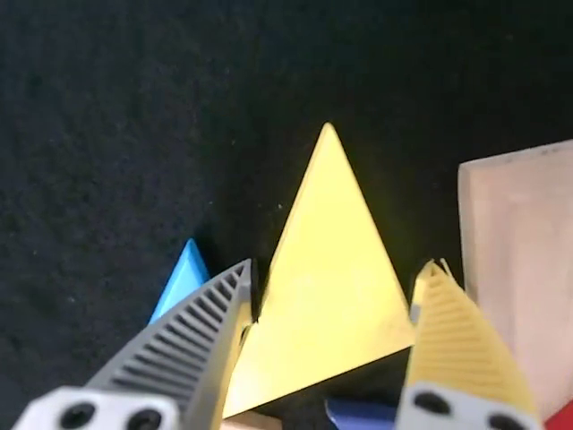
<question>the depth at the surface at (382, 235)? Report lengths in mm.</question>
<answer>109 mm</answer>
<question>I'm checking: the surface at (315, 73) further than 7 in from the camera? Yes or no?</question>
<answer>No</answer>
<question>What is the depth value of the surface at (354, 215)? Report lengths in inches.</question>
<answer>4.1 in</answer>
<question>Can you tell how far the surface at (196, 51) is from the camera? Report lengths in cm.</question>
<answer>9.0 cm</answer>
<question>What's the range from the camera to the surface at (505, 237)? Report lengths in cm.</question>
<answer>10.7 cm</answer>
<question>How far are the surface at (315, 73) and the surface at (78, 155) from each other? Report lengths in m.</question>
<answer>0.060 m</answer>
